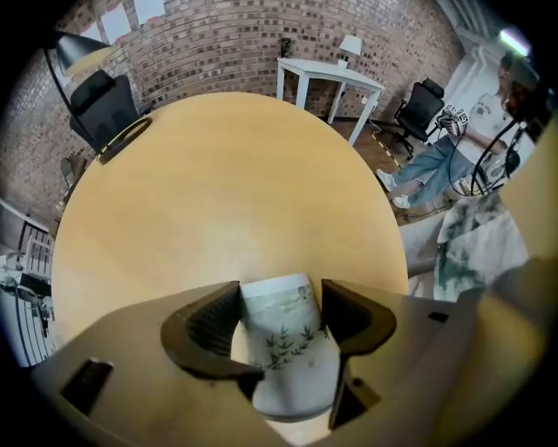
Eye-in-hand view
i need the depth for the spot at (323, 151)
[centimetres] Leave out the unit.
18.8
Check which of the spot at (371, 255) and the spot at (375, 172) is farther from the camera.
spot at (375, 172)
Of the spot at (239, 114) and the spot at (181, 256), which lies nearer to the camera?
spot at (181, 256)
